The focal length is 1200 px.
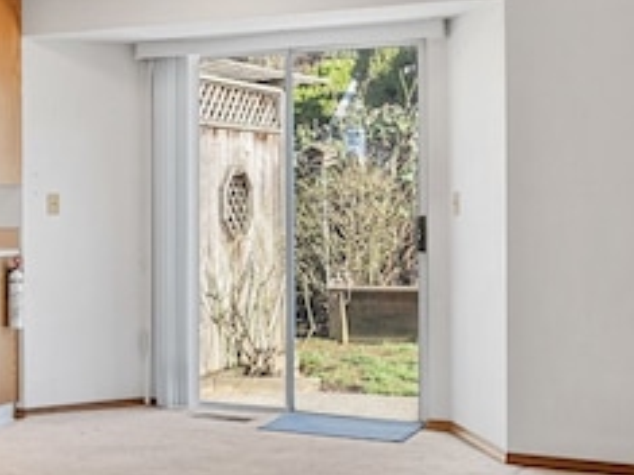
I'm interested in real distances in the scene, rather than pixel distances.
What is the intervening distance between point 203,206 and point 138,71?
2.71ft

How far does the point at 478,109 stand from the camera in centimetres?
554

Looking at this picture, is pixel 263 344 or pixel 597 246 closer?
pixel 597 246

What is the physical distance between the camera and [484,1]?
527 centimetres

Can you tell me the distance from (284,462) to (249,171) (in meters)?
1.92

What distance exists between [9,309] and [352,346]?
177 cm

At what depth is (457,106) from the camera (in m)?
5.83

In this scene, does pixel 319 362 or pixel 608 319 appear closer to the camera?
pixel 608 319

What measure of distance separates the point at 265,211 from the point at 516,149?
1.70 meters

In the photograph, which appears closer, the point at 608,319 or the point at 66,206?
the point at 608,319

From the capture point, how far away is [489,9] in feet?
17.6

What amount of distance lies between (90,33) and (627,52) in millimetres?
2614

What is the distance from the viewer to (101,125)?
21.0ft

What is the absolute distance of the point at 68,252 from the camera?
627 cm

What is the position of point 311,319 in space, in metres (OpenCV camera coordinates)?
(-0.04, 0.43, 6.34)

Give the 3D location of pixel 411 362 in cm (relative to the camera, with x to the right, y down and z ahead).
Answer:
(45, 62, 615)

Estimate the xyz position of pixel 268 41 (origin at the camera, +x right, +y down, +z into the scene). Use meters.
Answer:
(-0.25, -1.00, 6.13)

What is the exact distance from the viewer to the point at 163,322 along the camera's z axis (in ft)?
21.4

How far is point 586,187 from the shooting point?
509 centimetres

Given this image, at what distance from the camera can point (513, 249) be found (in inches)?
205

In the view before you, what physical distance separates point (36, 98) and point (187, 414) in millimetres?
1833
